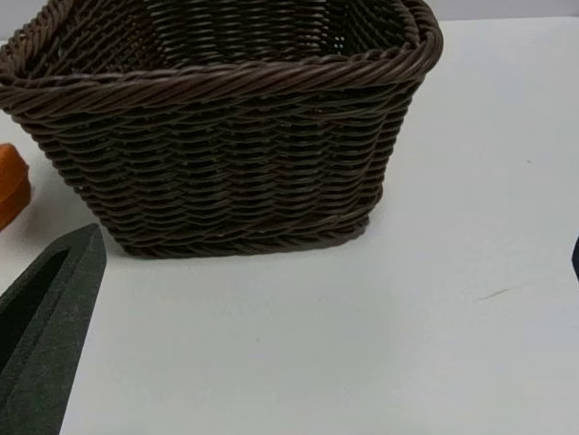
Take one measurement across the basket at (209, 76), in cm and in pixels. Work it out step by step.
Actual size ≈ 16.6 cm
Edge pixels: (7, 111), (422, 78)
Size in the image = √((422 - 7)² + (111 - 78)²) = 416 px
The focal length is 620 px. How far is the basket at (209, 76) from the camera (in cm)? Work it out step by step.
Depth = focal length · actual size / size in the image = 620 · 16.6 / 416 = 24.7 cm
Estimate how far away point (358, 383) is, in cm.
25.2
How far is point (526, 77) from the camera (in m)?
0.495
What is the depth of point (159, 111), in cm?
24.9
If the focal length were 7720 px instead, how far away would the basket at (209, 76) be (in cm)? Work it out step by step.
Depth = focal length · actual size / size in the image = 7720 · 16.6 / 416 = 308.1 cm
